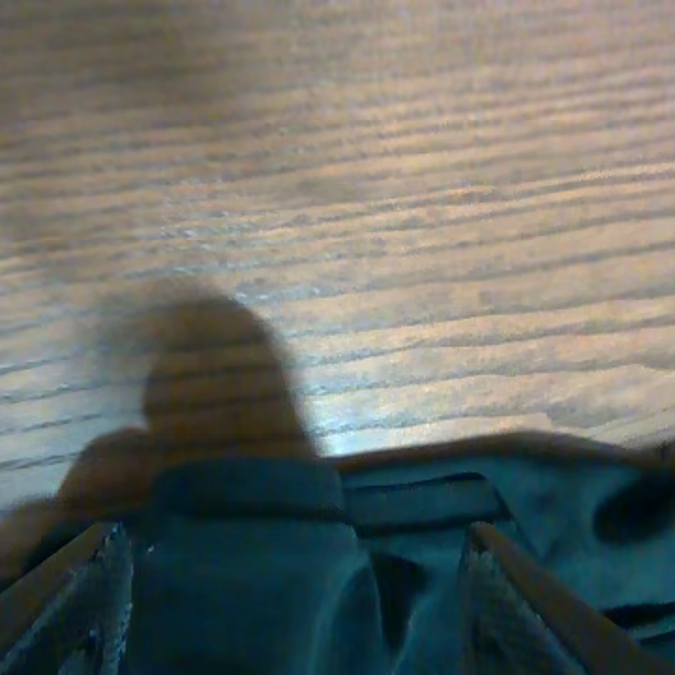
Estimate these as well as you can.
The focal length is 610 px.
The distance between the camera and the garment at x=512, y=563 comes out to 78 mm.
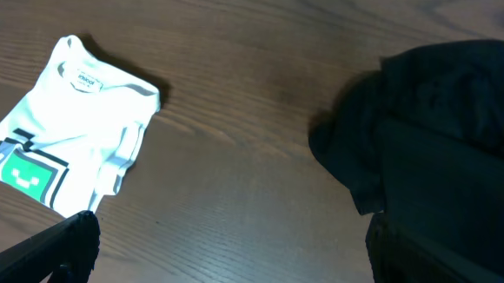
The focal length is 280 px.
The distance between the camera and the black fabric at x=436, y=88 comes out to 338 mm.
